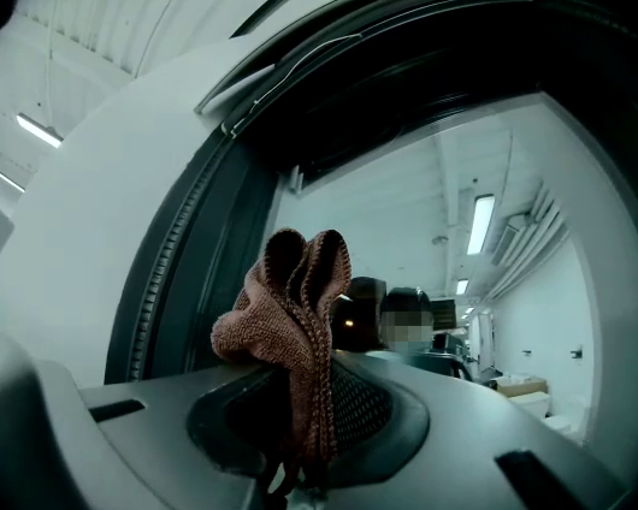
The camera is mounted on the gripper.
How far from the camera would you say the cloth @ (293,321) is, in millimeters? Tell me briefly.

The distance from the camera to the cloth @ (293,321) is 89 mm.

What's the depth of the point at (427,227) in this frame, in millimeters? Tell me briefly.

The distance from the camera to the point at (427,227) is 2182 mm.

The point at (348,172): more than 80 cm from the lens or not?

no

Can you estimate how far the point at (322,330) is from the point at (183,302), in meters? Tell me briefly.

Measured point to point, the point at (183,302) and the point at (322,330) are 0.274 m apart.

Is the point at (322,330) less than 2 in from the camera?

no

